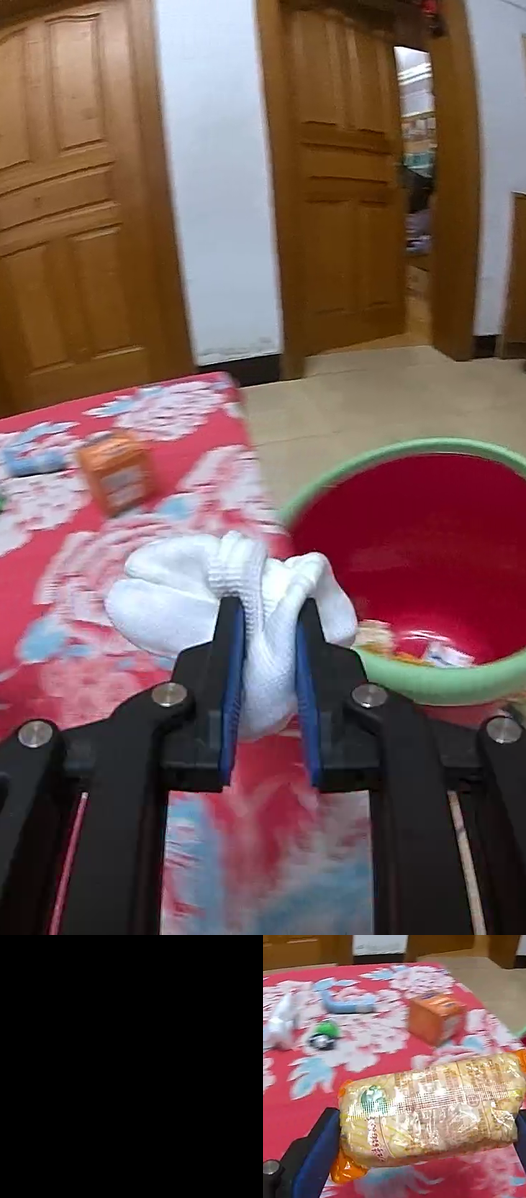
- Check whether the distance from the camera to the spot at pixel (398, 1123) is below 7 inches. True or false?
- True
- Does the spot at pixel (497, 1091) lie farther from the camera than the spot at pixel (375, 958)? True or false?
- False
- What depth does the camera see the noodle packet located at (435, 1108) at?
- 4.2 inches
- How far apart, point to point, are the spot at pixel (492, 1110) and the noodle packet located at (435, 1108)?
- 0.9 inches
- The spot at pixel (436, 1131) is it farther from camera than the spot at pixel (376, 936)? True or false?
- False
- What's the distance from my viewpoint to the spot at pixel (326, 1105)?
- 9.2 inches
